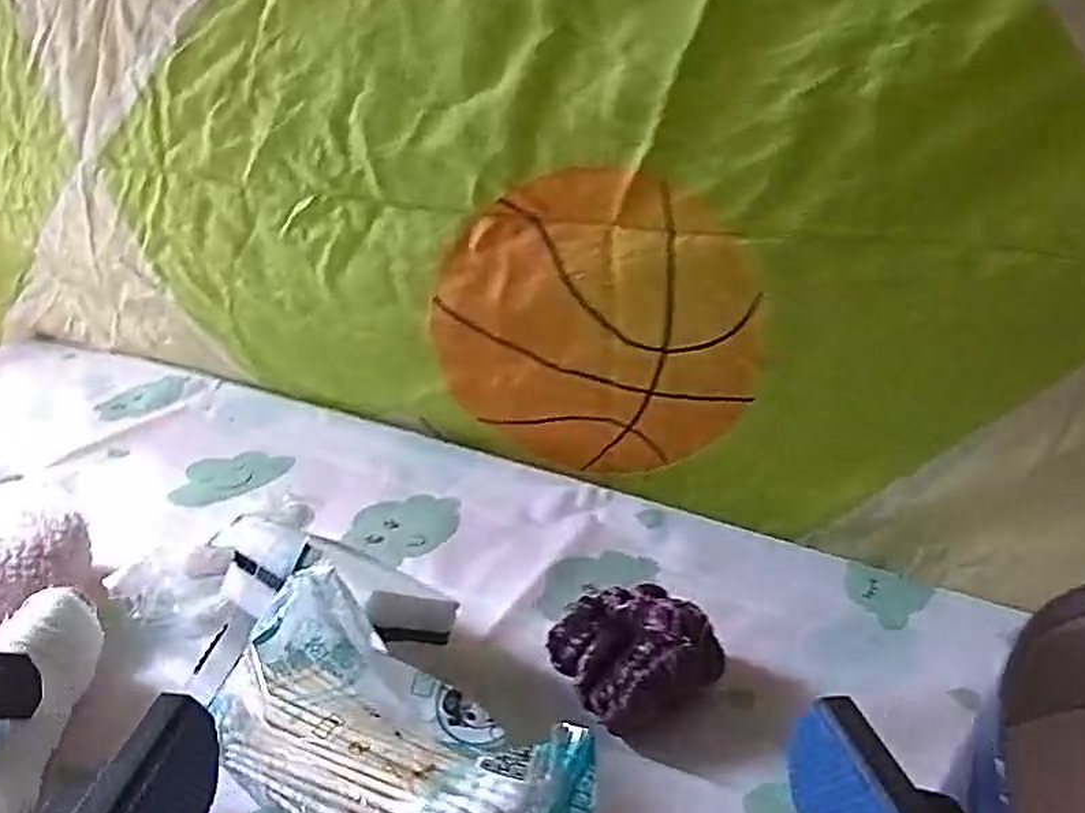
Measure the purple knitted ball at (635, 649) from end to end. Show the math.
Actual size: about 4.7 cm
Endpoints: (578, 695), (694, 603)
Size in the image = sqrt((694 - 578)^2 + (695 - 603)^2) = 148 px
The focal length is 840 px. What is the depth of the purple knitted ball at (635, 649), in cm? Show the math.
Depth = focal length * actual size / size in the image = 840 * 4.7 / 148 = 26.7 cm
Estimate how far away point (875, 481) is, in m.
0.343
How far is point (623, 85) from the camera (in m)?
0.290
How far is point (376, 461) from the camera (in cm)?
42.2
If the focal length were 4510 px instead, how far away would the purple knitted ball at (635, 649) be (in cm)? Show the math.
Depth = focal length * actual size / size in the image = 4510 * 4.7 / 148 = 143.2 cm
